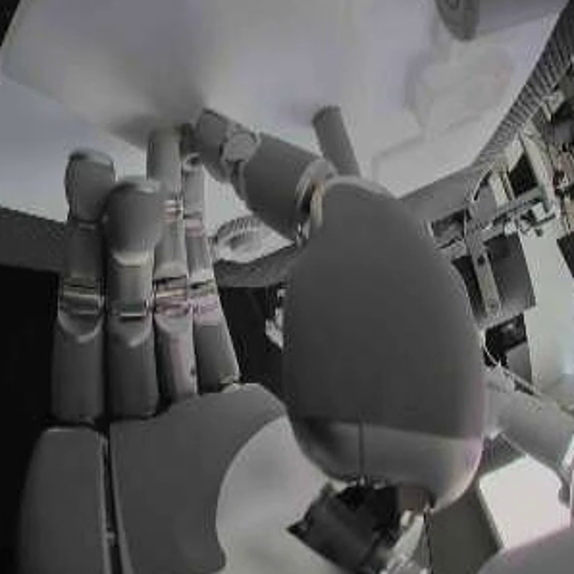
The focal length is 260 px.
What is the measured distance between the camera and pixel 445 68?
0.404 ft

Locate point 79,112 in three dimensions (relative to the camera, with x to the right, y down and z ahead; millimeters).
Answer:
(-84, -55, 72)

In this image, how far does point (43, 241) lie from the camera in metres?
0.166

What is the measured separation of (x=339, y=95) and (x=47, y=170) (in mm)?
176

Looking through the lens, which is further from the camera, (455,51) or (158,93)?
(455,51)

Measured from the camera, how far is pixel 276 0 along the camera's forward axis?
68 millimetres

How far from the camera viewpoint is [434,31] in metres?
0.100

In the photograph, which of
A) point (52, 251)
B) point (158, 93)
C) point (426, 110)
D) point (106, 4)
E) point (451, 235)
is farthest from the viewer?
point (451, 235)

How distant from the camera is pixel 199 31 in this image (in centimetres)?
6.9

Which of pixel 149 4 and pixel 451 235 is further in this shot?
pixel 451 235

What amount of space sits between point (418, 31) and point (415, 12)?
13mm

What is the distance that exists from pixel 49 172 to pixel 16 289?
7.50 inches

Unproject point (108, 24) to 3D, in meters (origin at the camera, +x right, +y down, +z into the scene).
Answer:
(-0.055, -0.067, 0.051)

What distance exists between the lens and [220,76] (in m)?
0.090

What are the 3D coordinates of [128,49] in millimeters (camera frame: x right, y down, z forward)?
(-54, -66, 62)

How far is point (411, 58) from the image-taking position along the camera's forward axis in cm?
11.5

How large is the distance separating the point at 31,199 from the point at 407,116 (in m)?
0.274

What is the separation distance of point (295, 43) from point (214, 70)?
3.6 centimetres

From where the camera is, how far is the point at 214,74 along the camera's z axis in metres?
0.088

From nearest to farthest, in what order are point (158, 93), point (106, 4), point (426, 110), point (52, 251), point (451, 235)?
point (106, 4) < point (158, 93) < point (426, 110) < point (52, 251) < point (451, 235)

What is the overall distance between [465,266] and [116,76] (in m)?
1.424

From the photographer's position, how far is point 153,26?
59 mm

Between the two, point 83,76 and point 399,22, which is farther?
point 399,22
